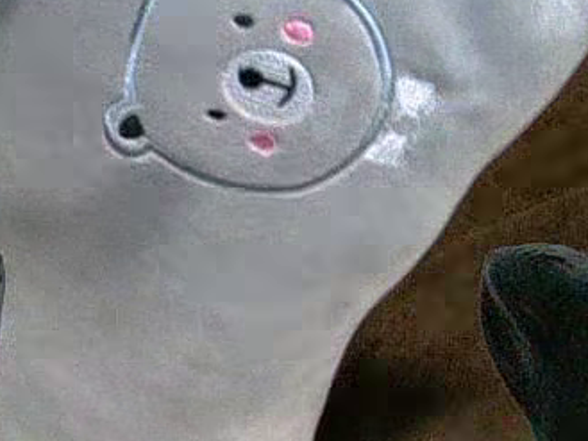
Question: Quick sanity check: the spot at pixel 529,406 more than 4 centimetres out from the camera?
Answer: yes

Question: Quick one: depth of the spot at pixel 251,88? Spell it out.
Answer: twenty-four centimetres

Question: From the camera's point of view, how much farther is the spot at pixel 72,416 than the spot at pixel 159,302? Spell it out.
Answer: five centimetres

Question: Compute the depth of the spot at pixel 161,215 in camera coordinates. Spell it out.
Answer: twenty-six centimetres

